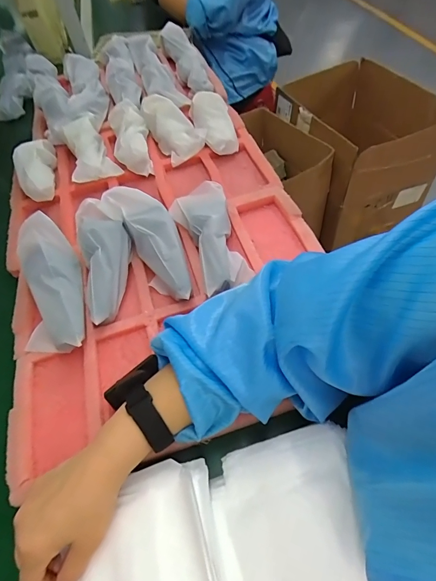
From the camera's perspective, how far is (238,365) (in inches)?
12.56

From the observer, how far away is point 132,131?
0.658 metres

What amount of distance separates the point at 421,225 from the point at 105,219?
400 mm

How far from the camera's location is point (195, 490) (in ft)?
1.055

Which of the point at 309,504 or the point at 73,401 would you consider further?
the point at 73,401

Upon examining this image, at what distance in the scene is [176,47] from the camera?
0.831 meters

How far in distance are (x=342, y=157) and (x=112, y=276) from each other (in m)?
0.843

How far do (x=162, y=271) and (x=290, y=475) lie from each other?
285mm

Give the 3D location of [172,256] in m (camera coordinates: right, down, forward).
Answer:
(-0.060, -0.045, 0.465)

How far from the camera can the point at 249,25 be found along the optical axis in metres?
1.134

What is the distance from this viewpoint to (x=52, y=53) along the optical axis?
3.189 feet

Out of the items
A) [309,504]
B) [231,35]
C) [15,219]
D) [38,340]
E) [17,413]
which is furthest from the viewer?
[231,35]

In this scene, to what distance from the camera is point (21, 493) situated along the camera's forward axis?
0.352 metres

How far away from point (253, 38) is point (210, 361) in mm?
1227

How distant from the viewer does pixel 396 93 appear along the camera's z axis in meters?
1.181

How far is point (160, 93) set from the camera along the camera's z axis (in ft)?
2.315

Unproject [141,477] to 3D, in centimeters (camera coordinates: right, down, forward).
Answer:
(-7.4, 18.2, 33.8)

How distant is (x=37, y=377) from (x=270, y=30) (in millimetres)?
1302

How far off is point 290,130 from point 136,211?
2.776 ft

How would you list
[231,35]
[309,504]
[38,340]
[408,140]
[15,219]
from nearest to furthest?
[309,504] < [38,340] < [15,219] < [408,140] < [231,35]

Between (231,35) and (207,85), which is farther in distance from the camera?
(231,35)

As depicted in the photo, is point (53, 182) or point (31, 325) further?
point (53, 182)

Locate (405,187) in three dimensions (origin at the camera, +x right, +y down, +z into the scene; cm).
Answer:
(64.4, -35.4, 119.7)
